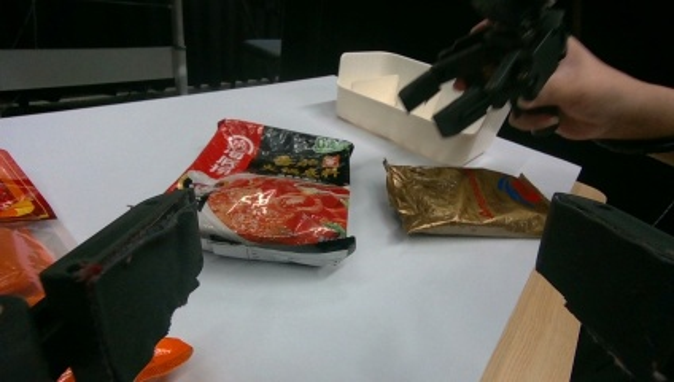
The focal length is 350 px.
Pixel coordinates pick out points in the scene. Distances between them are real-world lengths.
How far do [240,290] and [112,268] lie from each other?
7.02 inches

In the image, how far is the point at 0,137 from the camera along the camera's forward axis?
1.093 ft

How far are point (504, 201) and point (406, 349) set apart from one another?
192 mm

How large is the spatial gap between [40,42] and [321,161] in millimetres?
1889

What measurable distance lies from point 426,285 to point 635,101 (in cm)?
23.9

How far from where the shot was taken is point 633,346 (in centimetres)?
6.2

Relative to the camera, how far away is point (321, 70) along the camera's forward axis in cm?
145.0

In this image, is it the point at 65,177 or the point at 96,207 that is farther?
the point at 65,177

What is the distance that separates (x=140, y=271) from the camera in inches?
2.60

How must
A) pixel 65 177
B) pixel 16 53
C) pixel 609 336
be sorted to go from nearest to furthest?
pixel 609 336
pixel 65 177
pixel 16 53

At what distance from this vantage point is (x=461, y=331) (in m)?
0.228

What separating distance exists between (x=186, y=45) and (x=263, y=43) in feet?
2.570

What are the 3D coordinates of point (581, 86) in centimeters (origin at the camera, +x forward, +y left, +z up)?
(28.2, -20.1, 8.6)

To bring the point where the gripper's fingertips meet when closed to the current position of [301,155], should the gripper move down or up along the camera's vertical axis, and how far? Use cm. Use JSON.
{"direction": "up", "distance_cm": 4.7}

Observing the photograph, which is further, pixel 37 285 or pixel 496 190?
pixel 496 190

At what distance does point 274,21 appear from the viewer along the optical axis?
2.632 metres

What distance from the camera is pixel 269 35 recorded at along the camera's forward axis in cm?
266.9

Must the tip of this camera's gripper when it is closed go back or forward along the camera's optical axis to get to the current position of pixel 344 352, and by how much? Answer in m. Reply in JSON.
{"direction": "forward", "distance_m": 0.088}

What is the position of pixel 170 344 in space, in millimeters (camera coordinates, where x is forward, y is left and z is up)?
(167, 81, -75)

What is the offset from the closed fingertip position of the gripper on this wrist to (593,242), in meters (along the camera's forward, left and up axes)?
(-0.044, -0.042, -0.003)

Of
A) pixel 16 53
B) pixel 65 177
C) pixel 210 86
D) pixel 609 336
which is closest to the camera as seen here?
pixel 609 336

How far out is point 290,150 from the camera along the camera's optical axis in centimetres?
37.6

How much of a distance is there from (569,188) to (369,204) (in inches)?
11.75

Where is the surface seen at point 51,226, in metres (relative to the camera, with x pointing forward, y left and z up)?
(0.242, 0.202, -0.025)

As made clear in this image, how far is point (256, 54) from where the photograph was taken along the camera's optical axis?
178.8 cm

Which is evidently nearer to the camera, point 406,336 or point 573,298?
point 573,298

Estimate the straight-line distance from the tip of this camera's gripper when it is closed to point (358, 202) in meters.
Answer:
0.228
